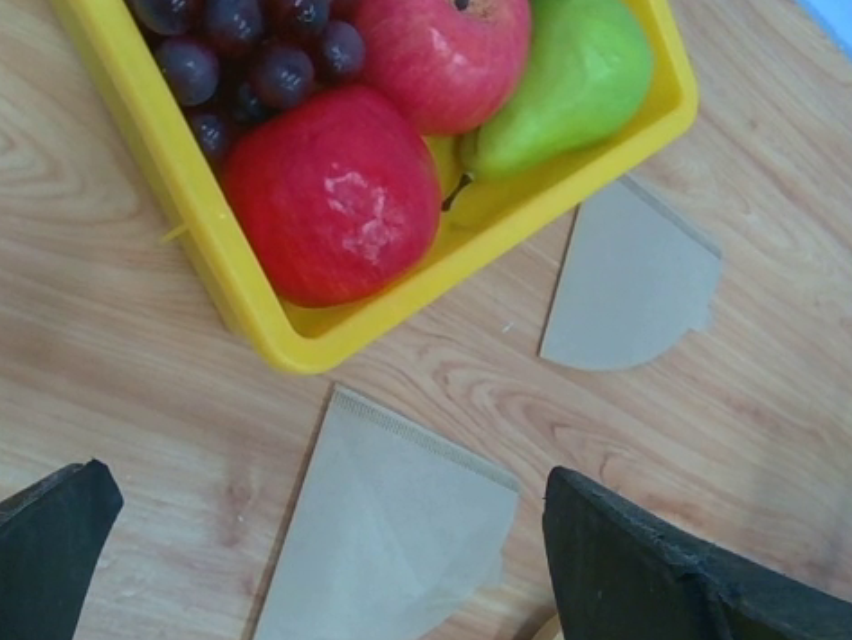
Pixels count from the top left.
I need to know whether the yellow tray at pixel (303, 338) is less than 5 centimeters from the hand's fingertips.
nope

